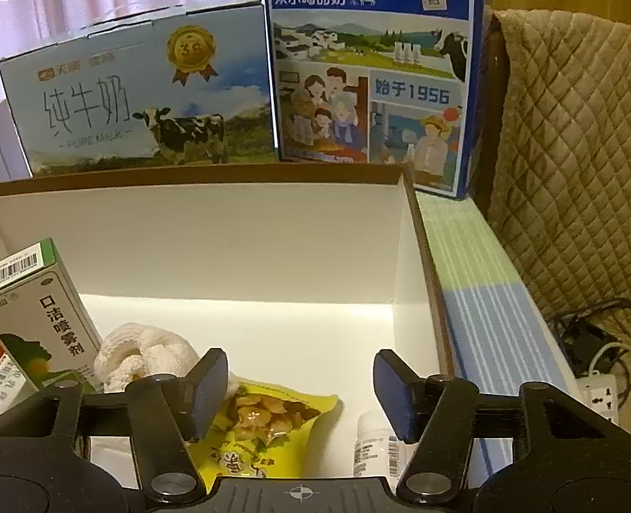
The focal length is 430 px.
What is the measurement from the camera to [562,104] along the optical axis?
1.553 feet

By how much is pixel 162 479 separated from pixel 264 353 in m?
0.239

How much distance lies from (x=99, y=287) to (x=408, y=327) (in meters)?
0.254

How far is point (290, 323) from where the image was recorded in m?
0.314

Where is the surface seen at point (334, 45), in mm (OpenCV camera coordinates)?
(21, -211, 399)

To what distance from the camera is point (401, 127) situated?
0.420 metres

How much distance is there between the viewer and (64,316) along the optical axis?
215 millimetres

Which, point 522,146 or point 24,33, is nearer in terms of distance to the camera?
point 522,146

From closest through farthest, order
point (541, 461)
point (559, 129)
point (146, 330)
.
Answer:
point (541, 461) → point (146, 330) → point (559, 129)

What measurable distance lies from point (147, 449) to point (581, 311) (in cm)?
78.9

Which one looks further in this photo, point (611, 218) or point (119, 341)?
point (611, 218)

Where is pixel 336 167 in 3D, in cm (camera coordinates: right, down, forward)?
(1.3, -5.3, 25.8)

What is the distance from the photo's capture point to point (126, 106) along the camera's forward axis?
15.01 inches

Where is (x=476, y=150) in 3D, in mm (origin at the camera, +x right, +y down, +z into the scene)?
(168, -111, 425)

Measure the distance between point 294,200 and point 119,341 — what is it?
135mm

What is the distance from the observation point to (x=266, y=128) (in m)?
0.430

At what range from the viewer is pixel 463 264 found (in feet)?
1.184

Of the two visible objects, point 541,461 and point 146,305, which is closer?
point 541,461

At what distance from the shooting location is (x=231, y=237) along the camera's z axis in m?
0.294

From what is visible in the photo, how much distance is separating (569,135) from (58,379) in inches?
23.72

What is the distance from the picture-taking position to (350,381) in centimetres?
27.4

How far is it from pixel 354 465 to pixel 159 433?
0.170 meters

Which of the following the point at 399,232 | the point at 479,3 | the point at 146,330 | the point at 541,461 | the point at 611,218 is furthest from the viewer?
the point at 611,218
